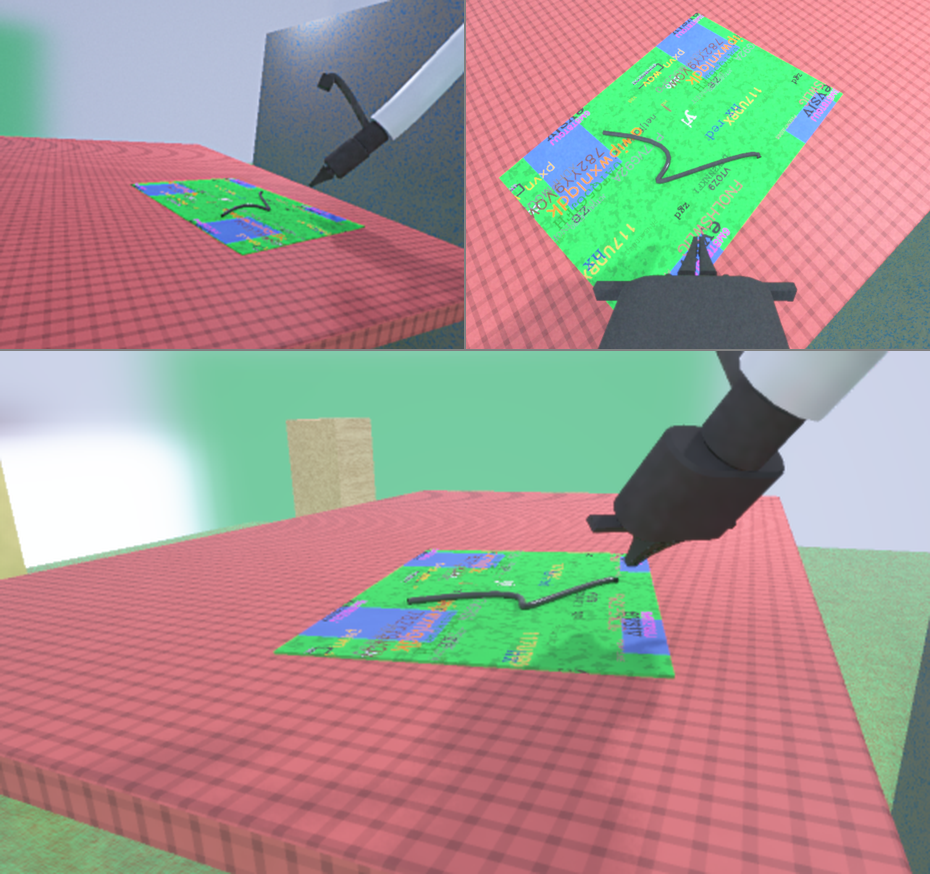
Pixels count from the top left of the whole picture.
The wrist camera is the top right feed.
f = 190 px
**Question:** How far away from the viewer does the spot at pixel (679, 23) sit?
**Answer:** 31.7 centimetres

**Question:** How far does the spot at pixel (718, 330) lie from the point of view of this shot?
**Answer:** 8.3 centimetres

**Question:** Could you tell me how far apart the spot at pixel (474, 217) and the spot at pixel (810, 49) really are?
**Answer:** 49.3 centimetres

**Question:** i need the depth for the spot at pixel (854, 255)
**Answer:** 19.1 centimetres

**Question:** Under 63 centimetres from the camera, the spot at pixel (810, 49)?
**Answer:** yep

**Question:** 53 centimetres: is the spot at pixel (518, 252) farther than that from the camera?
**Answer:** nope

